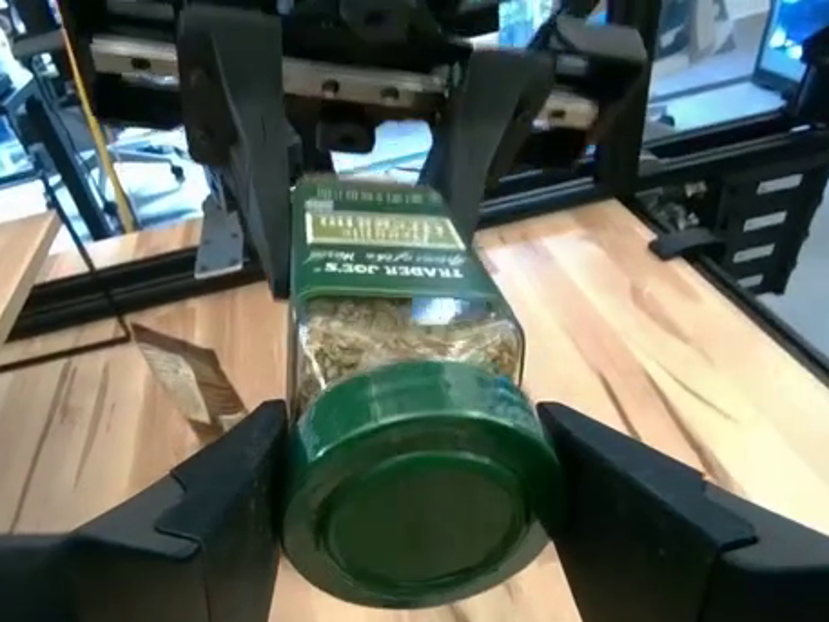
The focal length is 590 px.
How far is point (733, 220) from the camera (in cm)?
61.2
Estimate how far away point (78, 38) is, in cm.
17.2
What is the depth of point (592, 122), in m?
0.216
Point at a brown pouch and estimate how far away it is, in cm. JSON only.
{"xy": [184, 363], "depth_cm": 37.1}
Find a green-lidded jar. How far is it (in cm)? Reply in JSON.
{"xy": [421, 490], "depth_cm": 8.6}
